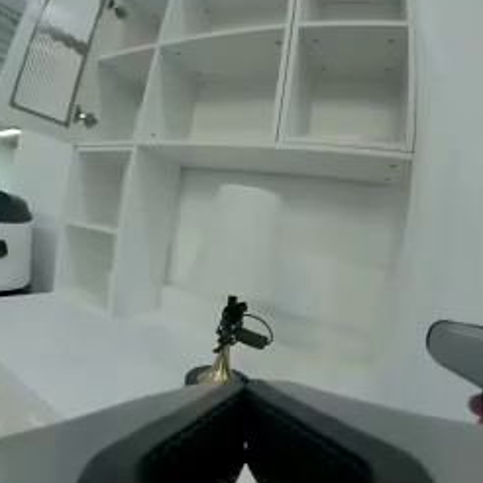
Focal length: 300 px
breadth of the white shade at (236, 260) (millimeters) = 127
